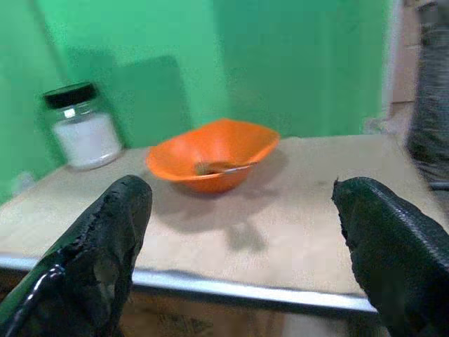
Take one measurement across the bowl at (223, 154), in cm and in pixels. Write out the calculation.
True size ~ 16.7 cm
Edge pixels: (163, 178), (278, 133)
Apparent size = sqrt((278 - 163)**2 + (178 - 133)**2) = 123 px
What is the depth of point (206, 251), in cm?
30.0
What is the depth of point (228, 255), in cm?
28.9
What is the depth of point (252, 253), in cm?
28.6
